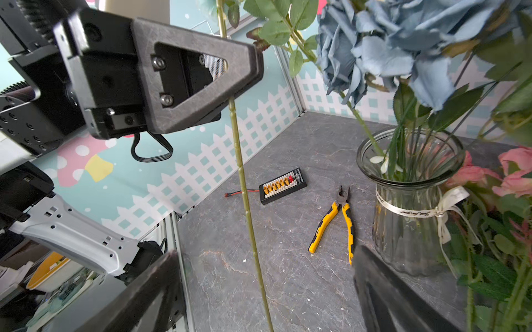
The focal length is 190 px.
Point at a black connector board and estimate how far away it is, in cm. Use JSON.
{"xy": [291, 181], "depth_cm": 56.0}
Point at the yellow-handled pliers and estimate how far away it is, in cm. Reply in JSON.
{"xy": [340, 203], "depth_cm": 43.3}
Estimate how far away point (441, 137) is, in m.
0.207
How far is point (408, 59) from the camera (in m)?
0.137
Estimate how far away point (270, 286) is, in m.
0.392
